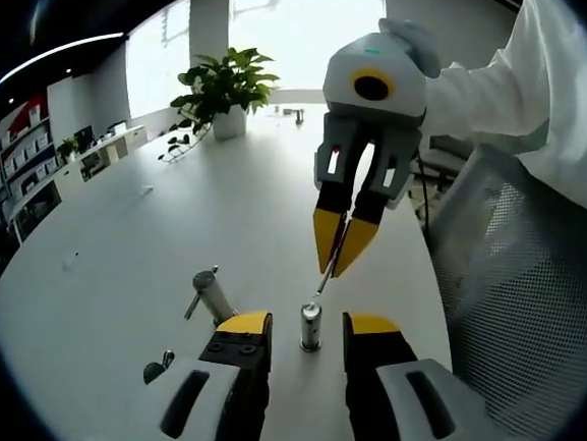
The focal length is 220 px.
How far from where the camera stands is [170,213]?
13.77 inches

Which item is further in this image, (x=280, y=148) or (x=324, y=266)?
(x=280, y=148)

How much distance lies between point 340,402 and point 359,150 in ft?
0.68

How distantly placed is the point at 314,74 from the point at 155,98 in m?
2.56

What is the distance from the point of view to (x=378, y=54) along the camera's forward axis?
0.309 ft

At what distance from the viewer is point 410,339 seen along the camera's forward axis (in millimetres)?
157

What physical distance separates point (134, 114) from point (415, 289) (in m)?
4.42

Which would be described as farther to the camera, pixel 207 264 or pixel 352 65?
pixel 207 264

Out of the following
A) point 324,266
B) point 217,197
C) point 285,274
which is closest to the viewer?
point 324,266

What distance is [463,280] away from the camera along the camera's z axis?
19.0 centimetres

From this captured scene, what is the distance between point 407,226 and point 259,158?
1.305ft

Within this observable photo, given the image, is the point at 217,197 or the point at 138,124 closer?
the point at 217,197

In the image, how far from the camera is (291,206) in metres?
0.35

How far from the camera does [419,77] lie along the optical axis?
0.10 meters

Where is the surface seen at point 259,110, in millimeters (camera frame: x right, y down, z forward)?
(-246, -779, 1379)

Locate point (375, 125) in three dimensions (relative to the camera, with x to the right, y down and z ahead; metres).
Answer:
(0.067, -0.078, 0.155)

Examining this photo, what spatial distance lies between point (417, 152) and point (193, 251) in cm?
28.2

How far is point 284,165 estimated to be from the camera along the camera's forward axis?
0.49 m

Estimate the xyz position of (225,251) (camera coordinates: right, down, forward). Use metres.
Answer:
(-0.089, 0.040, 0.269)

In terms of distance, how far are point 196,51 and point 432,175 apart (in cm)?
313.2

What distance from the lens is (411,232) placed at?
27.9cm

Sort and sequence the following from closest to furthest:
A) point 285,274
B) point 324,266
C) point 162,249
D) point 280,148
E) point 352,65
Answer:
point 352,65, point 324,266, point 285,274, point 162,249, point 280,148

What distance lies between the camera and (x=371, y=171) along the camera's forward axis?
0.15 meters
